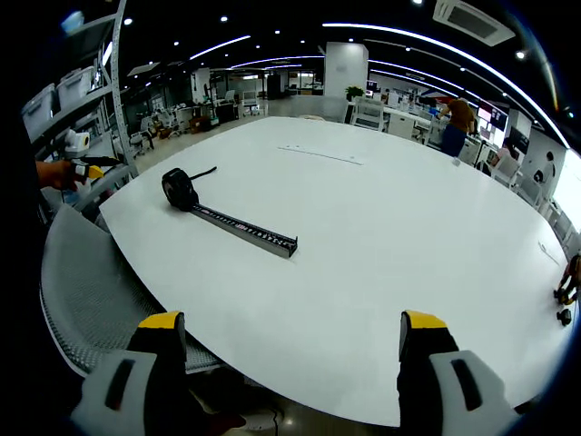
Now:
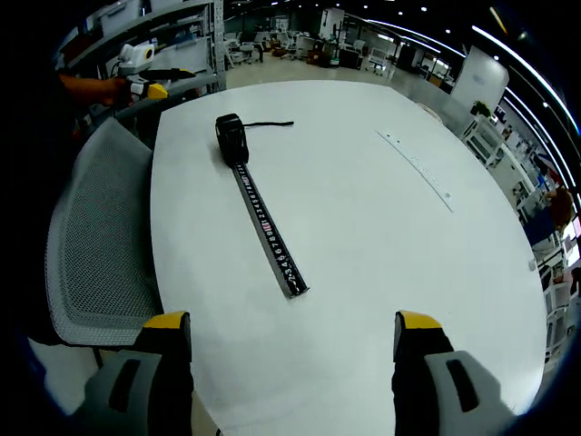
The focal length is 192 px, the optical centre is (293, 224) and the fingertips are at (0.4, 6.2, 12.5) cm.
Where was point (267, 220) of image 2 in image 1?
[238, 223]
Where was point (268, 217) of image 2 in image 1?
[237, 221]
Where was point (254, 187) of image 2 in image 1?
[215, 211]
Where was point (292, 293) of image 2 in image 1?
[288, 249]
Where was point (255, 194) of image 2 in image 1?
[219, 215]
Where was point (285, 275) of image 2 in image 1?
[275, 243]
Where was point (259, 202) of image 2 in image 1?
[224, 217]
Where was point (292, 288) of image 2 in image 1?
[287, 247]
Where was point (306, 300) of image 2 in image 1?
[301, 252]
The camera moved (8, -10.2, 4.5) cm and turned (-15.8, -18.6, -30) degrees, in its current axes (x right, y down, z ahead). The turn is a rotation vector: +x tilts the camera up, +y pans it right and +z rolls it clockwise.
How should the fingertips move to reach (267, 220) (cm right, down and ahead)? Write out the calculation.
Match in image 1: (238, 223)
Lens distortion: small
Without the rotation = (238, 223) rotated by (15.8, 18.6, 30) degrees = (320, 159)
Disparity in y = 159 - 220 = -61 px
Pixels from centre = 159 - 224 = -65 px
Depth = (focal length × move down - pixels from centre × move ahead) / disparity = (192 × (-10.2) - (-65) × 4.5) / (-61) = (-1958.4 - (-292.5)) / (-61) = -1665.9 / (-61) = 27.3 cm
Right of the camera = (x - centre x) × depth / focal length = (267 - 293) × 27.3 / 192 = -3.7 cm
Down from the camera = (y - centre y) × depth / focal length = (220 - 224) × 27.3 / 192 = -0.6 cm
From the fingertips = (right, down, depth) - fingertips = (-3.7, -0.6, 27.3) - (0.4, 6.2, 12.5) = (-4.1, -6.8, 14.8) cm
Would closing now pinch that exact spot? no
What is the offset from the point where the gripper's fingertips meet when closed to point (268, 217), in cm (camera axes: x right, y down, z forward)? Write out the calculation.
Match in image 1: (237, 221)
Lens distortion: small
Without the rotation = (237, 221) rotated by (15.8, 18.6, 30) degrees = (320, 157)
Disparity in y = 157 - 217 = -60 px
Pixels from centre = 157 - 224 = -67 px
Depth = (focal length × move down - pixels from centre × move ahead) / disparity = (192 × (-10.2) - (-67) × 4.5) / (-60) = (-1958.4 - (-301.5)) / (-60) = -1656.9 / (-60) = 27.6 cm
Right of the camera = (x - centre x) × depth / focal length = (268 - 293) × 27.6 / 192 = -3.6 cm
Down from the camera = (y - centre y) × depth / focal length = (217 - 224) × 27.6 / 192 = -1.0 cm
From the fingertips = (right, down, depth) - fingertips = (-3.6, -1.0, 27.6) - (0.4, 6.2, 12.5) = (-4.0, -7.2, 15.1) cm
Would closing now pinch that exact spot? no
